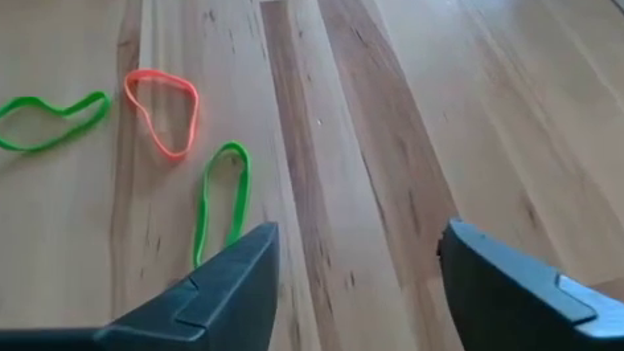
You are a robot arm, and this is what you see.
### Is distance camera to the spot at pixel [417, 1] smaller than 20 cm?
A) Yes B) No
B) No

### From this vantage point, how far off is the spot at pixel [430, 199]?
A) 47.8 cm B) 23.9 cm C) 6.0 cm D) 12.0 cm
B) 23.9 cm

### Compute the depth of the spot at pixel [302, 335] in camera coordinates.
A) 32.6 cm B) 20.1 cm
B) 20.1 cm

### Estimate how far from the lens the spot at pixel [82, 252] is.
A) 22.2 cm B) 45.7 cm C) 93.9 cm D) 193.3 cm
A) 22.2 cm

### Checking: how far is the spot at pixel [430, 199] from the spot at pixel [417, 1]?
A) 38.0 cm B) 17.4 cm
B) 17.4 cm

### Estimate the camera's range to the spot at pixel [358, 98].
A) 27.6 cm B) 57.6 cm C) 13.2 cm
A) 27.6 cm

